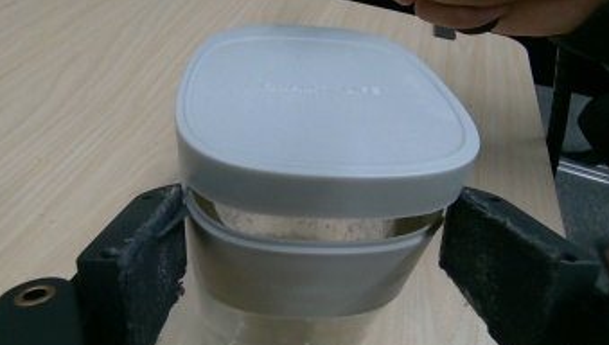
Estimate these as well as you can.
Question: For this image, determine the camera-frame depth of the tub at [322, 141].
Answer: 7.8 centimeters

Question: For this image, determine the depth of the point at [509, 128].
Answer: 31.2 centimeters

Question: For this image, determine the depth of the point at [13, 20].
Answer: 33.3 centimeters

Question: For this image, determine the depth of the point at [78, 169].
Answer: 22.6 centimeters

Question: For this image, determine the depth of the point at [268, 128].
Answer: 7.9 centimeters

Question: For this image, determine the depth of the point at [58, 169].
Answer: 22.4 centimeters

